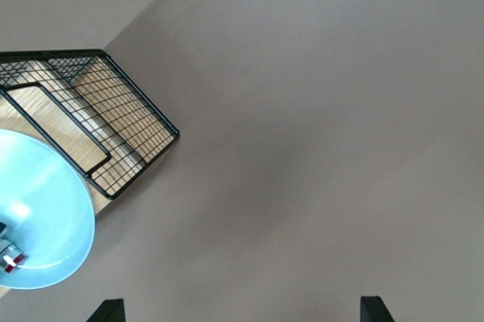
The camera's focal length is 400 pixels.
Question: Would you say the plate seen at (0, 173) is left or right of the gripper?
Answer: left

Question: Along the approach axis only, how far from the fingertips to the plate seen at (0, 173)? (in centimetres)
Answer: 25.6 centimetres

Question: Looking at the wrist feed, should the fingers be moved up or down to point at the plate seen at (0, 173)?
Answer: up

